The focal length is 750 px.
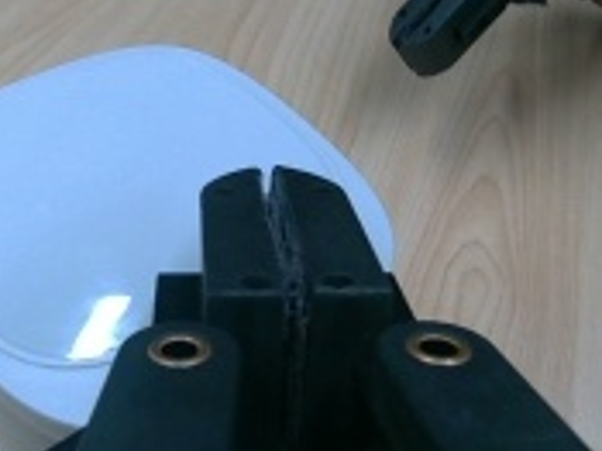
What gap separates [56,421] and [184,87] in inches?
3.02

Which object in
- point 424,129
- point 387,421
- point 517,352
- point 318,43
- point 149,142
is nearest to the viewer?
point 387,421

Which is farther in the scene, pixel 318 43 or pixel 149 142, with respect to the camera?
pixel 318 43

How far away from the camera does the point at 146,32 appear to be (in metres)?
0.376

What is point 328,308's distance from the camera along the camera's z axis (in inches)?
3.33

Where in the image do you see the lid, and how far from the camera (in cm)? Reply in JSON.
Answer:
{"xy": [70, 194], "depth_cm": 11.7}

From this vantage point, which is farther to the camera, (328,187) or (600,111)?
(600,111)

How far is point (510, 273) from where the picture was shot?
0.274 meters

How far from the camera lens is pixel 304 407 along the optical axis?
0.087 metres

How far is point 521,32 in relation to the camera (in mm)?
387

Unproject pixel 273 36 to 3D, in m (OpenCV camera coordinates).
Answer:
(-0.015, -0.094, 0.376)

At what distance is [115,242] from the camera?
111 millimetres

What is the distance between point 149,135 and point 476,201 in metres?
0.190

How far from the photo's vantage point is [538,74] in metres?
0.362

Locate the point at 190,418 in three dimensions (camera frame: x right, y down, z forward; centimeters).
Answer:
(-1.0, 1.7, 6.6)

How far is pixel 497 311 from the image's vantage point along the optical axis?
0.261m

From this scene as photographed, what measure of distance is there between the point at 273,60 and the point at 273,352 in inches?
11.51

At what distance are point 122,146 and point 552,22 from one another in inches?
12.59
